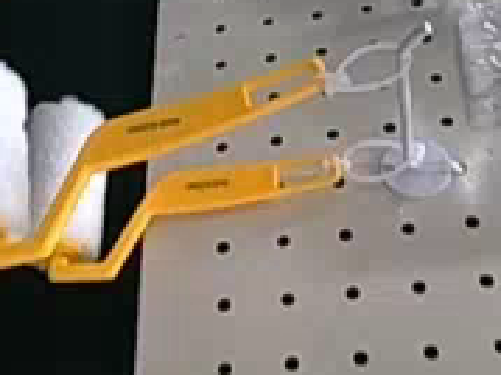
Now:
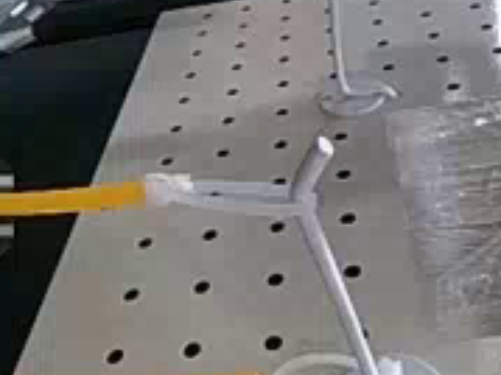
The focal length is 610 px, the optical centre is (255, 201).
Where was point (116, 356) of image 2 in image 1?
[222, 147]
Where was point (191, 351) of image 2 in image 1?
[276, 141]
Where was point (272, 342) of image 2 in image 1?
[332, 134]
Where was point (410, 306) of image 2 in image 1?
[422, 108]
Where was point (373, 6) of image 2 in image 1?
out of view
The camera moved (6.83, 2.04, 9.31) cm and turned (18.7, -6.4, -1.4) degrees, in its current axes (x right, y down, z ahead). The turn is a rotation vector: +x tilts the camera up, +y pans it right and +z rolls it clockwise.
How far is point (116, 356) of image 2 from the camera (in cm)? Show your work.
Match in image 1: (222, 147)
Lens distortion: small
Corrected for the turn = (222, 147) rotated by (-18.7, 6.4, 1.4) degrees = (290, 349)
Shift in x = 290 - 116 = 174 px
Pixels from centre = 290 - 255 = 35 px
Depth = (focal length * move right - pixels from centre * move ahead) / shift = (610 * 6.83 - 35 * 9.31) / 174 = (4166.3 - 325.85) / 174 = 3840.45 / 174 = 22.1 cm
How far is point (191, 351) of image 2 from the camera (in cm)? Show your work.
Match in image 1: (276, 141)
Lens distortion: small
Corrected for the turn = (276, 141) rotated by (-18.7, 6.4, 1.4) degrees = (346, 345)
Shift in x = 346 - 191 = 155 px
Pixels from centre = 346 - 255 = 91 px
Depth = (focal length * move right - pixels from centre * move ahead) / shift = (610 * 6.83 - 91 * 9.31) / 155 = (4166.3 - 847.21) / 155 = 3319.09 / 155 = 21.4 cm
